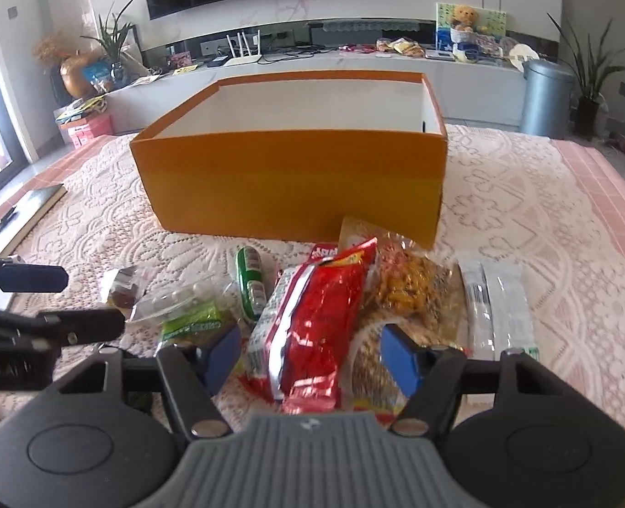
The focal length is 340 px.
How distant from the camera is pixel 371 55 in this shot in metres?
1.469

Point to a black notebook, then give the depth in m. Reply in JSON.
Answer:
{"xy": [28, 210], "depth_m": 0.439}

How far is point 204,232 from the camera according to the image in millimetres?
348

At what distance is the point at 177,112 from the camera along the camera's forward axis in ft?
1.173

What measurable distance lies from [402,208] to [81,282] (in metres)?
0.341

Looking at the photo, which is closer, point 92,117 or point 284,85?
point 284,85

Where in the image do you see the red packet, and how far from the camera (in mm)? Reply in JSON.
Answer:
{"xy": [316, 316], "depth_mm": 190}

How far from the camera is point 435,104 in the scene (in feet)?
0.951

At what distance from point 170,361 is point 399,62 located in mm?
1690

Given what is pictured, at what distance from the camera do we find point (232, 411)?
0.210m

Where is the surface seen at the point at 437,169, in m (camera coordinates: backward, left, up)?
(-0.244, -0.096, 0.064)

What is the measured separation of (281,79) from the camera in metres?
0.413

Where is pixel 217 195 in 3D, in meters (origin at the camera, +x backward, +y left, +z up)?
(-0.309, 0.088, 0.055)

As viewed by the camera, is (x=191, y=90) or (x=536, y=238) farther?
(x=191, y=90)

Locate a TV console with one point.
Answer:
(316, 64)

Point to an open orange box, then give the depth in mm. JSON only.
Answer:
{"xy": [289, 178], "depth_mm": 279}

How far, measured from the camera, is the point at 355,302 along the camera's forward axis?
19.7 cm

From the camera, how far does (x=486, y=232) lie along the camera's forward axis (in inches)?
12.40

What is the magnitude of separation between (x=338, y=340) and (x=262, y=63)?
1.729 meters

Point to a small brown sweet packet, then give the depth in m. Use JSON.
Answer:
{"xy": [121, 291], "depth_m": 0.254}

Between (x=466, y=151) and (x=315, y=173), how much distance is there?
295 millimetres

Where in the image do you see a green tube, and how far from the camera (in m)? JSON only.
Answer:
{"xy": [249, 282], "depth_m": 0.267}
